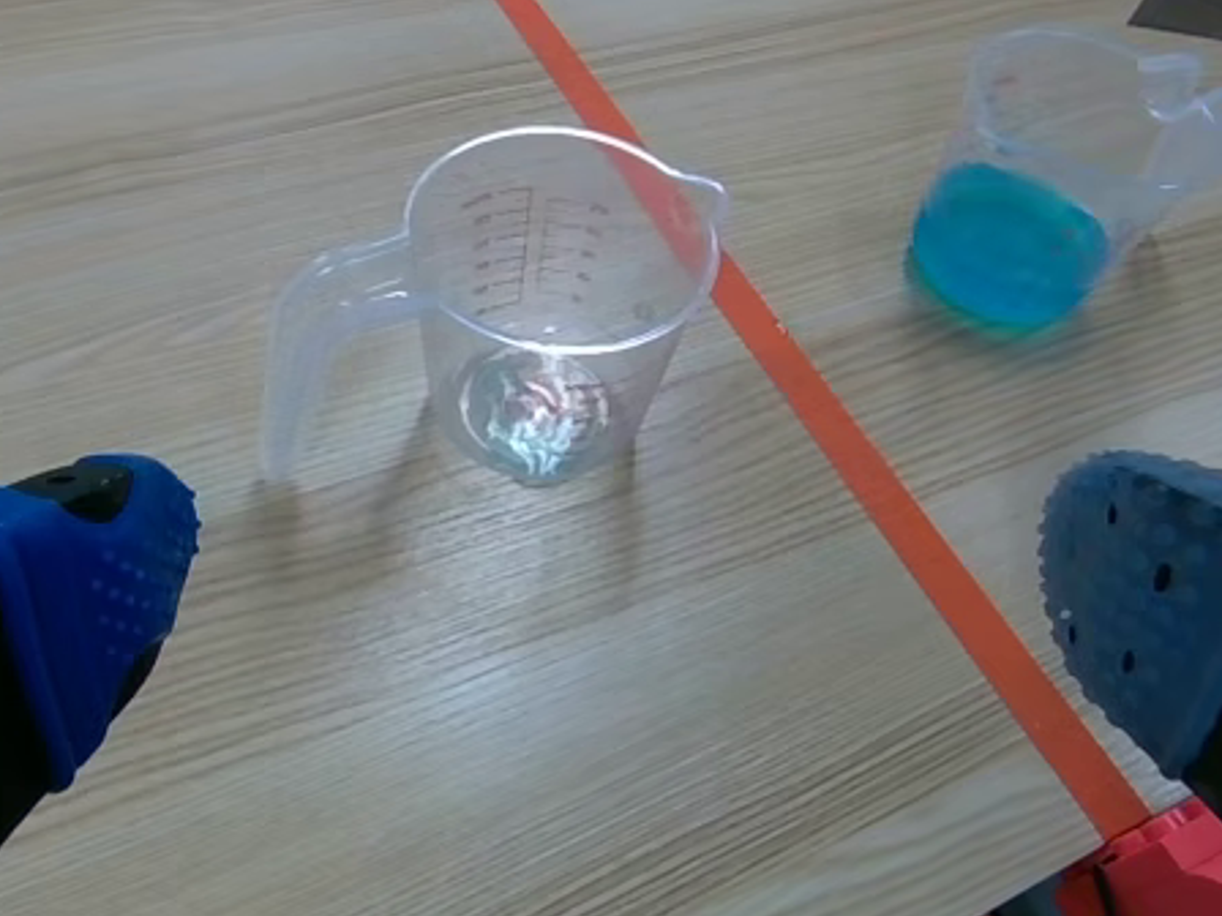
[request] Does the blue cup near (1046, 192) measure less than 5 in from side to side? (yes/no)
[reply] Yes.
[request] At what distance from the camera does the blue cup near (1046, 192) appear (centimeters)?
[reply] 38.5 cm.
